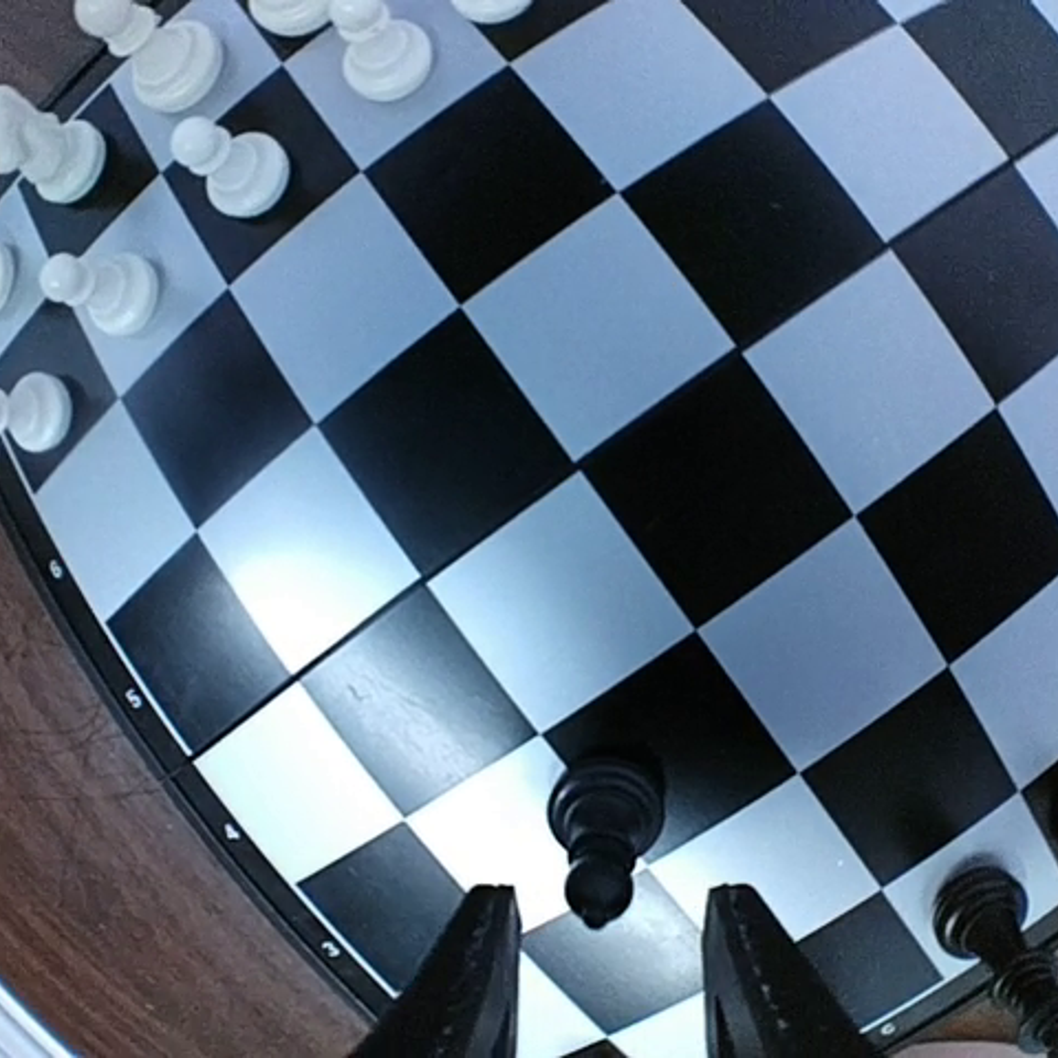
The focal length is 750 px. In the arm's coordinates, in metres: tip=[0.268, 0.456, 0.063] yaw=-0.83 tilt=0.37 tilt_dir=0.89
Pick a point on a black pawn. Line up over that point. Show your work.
Black pawn: at (605, 803)
Spot straight below the gripper: (613, 910)
Error right in the image ≈ -0.002 m
Error up in the image ≈ 0.008 m
Image right, in the arm's axes = (cos(yaw), sin(yaw)) = (cos(-0.83), sin(-0.83)) = (0.675, -0.738)
Image up, in the arm's axes = (-sin(yaw), cos(yaw)) = (0.738, 0.675)
Move = error right · image right + error up · image up = -0.002 · (0.675, -0.738) + 0.008 · (0.738, 0.675) = (0.005, 0.007) m
Goal = tip + move = (0.268, 0.456) + (0.005, 0.007) = (0.273, 0.463) m
Length of the move = √(0.005² + 0.007²) = 0.009 m
Lined up before the move (within 0.02 m)? 0.009 < 0.02, so yes
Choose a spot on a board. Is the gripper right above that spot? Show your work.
Board: at (713, 386)
Spot straight below the gripper: (613, 910)
Error right in the image ≈ 0.017 m
Error up in the image ≈ 0.074 m
Image right, in the arm's axes = (cos(yaw), sin(yaw)) = (cos(-0.83), sin(-0.83)) = (0.675, -0.738)
Image up, in the arm's axes = (-sin(yaw), cos(yaw)) = (0.738, 0.675)
Move = error right · image right + error up · image up = 0.017 · (0.675, -0.738) + 0.074 · (0.738, 0.675) = (0.066, 0.037) m
Goal = tip + move = (0.268, 0.456) + (0.066, 0.037) = (0.334, 0.493) m
Length of the move = √(0.066² + 0.037²) = 0.076 m
Lined up (within 0.02 m)? 0.076 ≥ 0.02, so no
